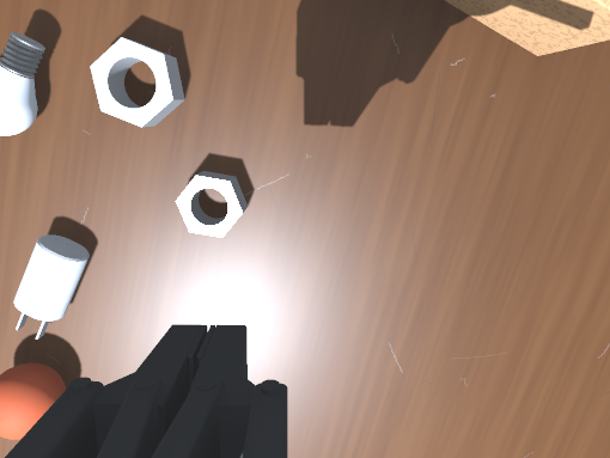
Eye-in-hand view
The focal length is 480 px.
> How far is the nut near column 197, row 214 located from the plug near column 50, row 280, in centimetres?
roughly 8.9 cm
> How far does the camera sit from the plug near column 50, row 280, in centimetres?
Depth: 26.6 cm.
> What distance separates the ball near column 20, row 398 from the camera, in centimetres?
27.0 cm, roughly.
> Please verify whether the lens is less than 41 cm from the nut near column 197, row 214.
yes
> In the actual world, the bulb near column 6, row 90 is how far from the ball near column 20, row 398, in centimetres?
16.7 cm or so.
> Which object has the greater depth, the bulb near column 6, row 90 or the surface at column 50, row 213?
The surface at column 50, row 213 is farther.
